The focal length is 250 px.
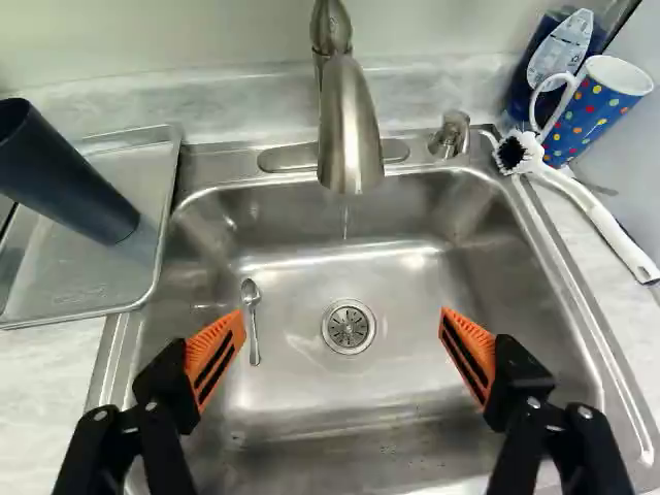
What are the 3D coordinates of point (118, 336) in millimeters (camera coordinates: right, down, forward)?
(-273, 98, 299)

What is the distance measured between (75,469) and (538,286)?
1.552ft

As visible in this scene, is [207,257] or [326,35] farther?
[207,257]

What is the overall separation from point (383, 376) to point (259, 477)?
0.817 ft

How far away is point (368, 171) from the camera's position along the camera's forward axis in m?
0.174

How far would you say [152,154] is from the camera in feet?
1.372

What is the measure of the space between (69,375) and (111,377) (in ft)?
0.178

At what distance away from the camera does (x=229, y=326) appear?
0.518 ft

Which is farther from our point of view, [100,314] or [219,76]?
[219,76]

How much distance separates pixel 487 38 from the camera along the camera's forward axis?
382 millimetres

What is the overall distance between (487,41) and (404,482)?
25.35 inches

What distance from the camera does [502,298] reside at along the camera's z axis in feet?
1.403

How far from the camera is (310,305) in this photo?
528 mm

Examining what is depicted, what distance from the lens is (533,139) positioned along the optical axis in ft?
1.218

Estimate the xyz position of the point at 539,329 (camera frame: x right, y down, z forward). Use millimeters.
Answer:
(295, 106, 358)

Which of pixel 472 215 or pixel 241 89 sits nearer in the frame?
pixel 241 89

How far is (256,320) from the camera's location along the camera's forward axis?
51.0 cm

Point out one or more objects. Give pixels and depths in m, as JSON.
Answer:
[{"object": "sink", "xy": [413, 273], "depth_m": 0.561}]
